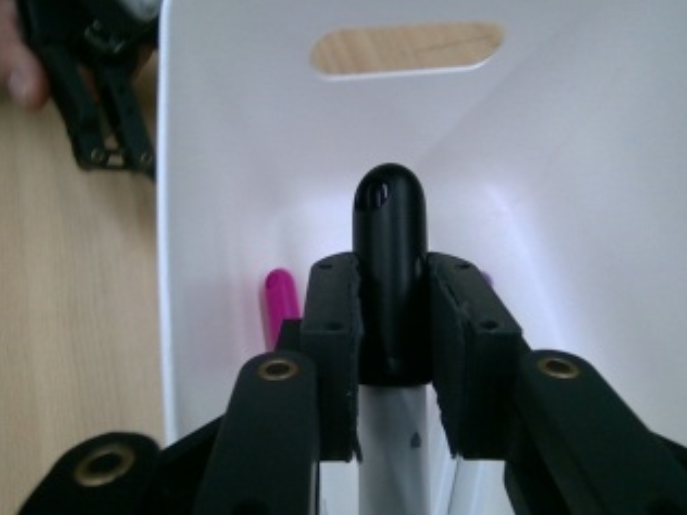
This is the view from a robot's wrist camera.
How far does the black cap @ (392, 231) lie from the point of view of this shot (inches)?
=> Looks like 3.8 in.
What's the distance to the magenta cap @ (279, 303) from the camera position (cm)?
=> Roughly 23.2 cm from the viewpoint.
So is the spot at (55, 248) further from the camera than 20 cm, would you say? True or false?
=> True.
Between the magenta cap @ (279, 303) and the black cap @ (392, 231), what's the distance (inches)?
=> Close to 5.7 in.
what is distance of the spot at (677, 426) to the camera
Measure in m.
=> Roughly 0.200 m from the viewpoint.
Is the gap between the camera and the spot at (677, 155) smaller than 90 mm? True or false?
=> False.
